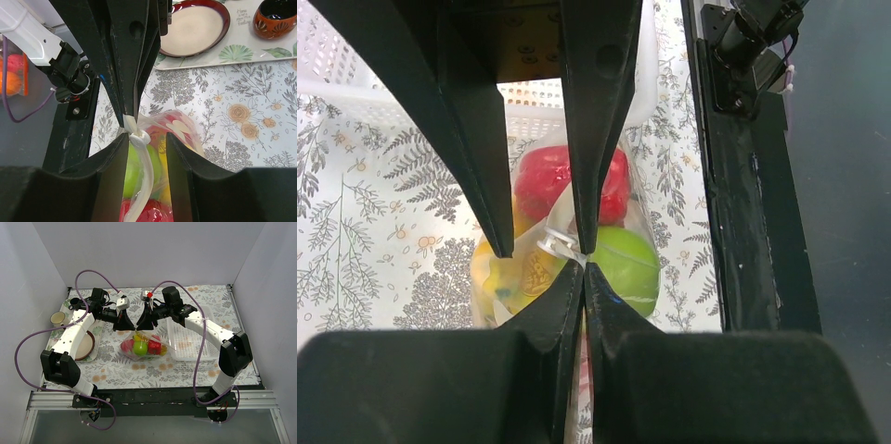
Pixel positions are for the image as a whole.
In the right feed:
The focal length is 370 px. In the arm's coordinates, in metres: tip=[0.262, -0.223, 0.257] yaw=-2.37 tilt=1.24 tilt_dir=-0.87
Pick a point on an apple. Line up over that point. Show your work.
Apple: pixel (626, 264)
Going straight down, the gripper lands at: (541, 322)
Offset right in the picture ≈ 0.042 m
Offset up in the picture ≈ 0.023 m
Picture right, in the arm's axes = (cos(yaw), sin(yaw)) = (cos(-2.37), sin(-2.37)) = (-0.717, -0.697)
Picture up, in the arm's axes = (-sin(yaw), cos(yaw)) = (0.697, -0.717)
Move = offset right * picture right + offset up * picture up = 0.042 * (-0.717, -0.697) + 0.023 * (0.697, -0.717) = (-0.014, -0.046) m
Target = tip + move = (0.262, -0.223) + (-0.014, -0.046) = (0.248, -0.269) m
Length of the move = sqrt((-0.014)^2 + (-0.046)^2) = 0.048 m
Already lined up (within 0.02 m)? 0.048 >= 0.02, so no
